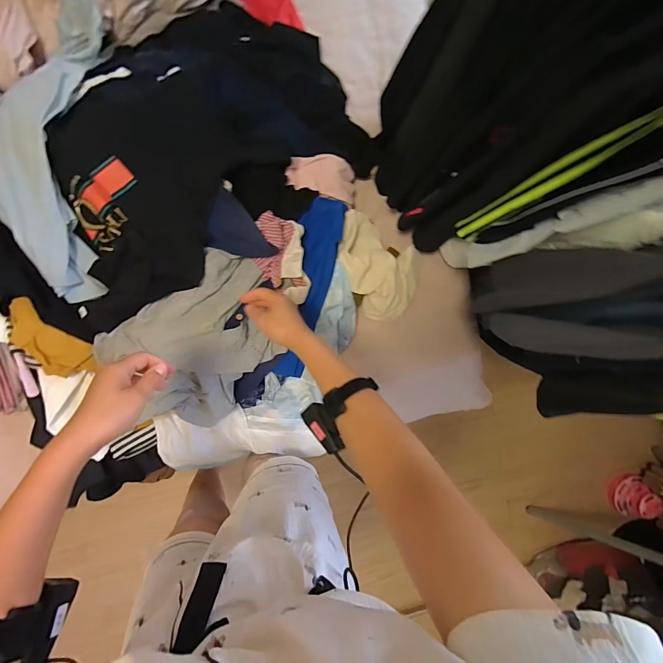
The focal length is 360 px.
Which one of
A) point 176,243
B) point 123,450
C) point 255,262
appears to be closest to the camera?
point 176,243

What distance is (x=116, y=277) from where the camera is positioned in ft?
2.06

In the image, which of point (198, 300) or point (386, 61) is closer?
point (198, 300)

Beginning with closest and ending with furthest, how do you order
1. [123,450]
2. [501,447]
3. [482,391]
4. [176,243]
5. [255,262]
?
[176,243], [255,262], [123,450], [482,391], [501,447]

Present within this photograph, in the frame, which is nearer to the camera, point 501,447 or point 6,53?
point 6,53

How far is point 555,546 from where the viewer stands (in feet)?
4.87

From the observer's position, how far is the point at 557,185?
18.34 inches

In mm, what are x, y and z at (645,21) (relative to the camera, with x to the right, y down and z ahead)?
(292, -288, 336)

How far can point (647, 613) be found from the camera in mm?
1237

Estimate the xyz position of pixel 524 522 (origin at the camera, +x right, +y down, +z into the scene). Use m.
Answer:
(0.809, 0.800, 1.517)

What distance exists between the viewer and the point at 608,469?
63.49 inches

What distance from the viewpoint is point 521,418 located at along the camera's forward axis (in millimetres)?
1500

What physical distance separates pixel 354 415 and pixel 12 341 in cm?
63.8

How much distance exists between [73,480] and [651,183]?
0.64 m

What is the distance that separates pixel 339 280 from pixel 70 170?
1.638ft

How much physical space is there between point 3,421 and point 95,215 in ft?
1.90

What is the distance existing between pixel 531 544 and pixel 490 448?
1.359 ft

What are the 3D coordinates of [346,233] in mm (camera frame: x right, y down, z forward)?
(32, -207, 766)

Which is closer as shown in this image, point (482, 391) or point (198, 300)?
point (198, 300)

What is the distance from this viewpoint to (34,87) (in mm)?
628

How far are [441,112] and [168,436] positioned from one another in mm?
804

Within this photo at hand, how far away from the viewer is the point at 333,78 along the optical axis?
0.78m

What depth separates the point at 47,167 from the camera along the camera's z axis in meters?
0.59
